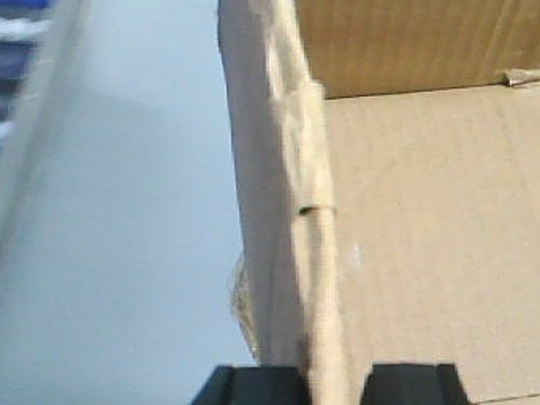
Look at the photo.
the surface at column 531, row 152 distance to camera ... 34cm.
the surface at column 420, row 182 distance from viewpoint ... 33cm.
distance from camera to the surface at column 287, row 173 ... 11cm.
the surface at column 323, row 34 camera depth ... 32cm.
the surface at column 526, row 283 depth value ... 31cm.
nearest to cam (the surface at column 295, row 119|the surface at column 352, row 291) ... The surface at column 295, row 119.
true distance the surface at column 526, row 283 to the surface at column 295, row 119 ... 22cm.
